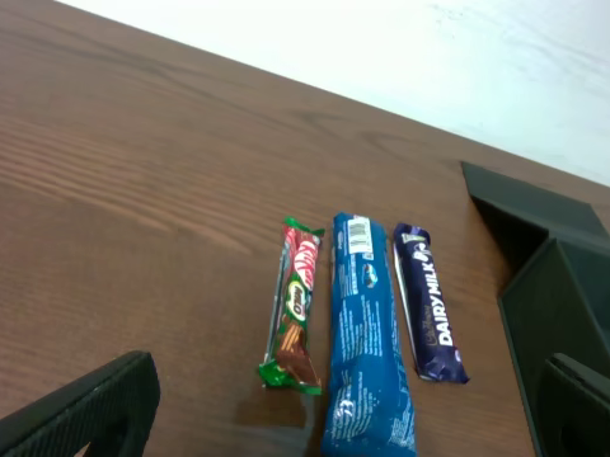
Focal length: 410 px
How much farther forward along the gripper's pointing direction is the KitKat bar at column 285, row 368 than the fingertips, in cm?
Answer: 10.2 centimetres from the fingertips.
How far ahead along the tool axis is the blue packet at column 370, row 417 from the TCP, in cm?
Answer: Close to 7.7 centimetres.
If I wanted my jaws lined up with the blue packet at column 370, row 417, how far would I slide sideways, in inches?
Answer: 0.6 inches to the right, roughly.
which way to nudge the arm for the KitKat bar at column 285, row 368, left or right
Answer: Easy: left.
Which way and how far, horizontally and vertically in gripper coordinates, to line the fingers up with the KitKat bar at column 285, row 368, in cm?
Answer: Move the gripper 3.2 centimetres to the left and 9.9 centimetres down.
